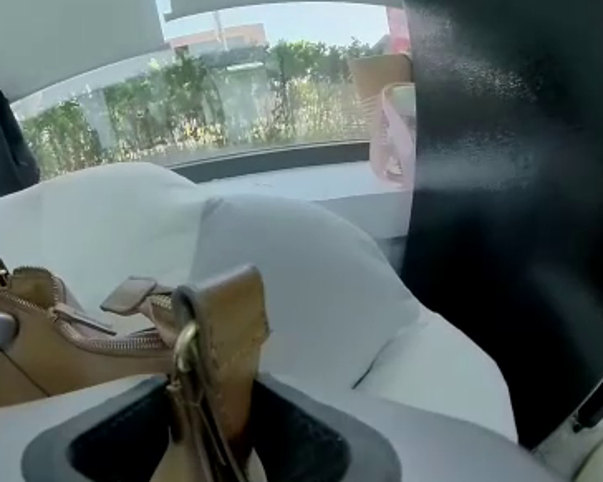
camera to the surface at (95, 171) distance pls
245 mm
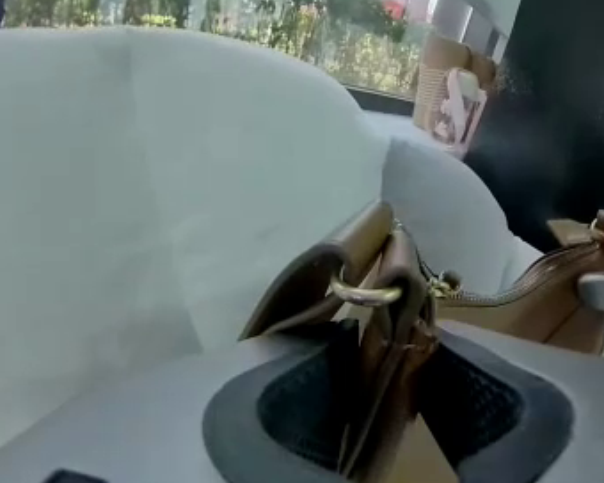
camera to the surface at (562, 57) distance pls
249 mm
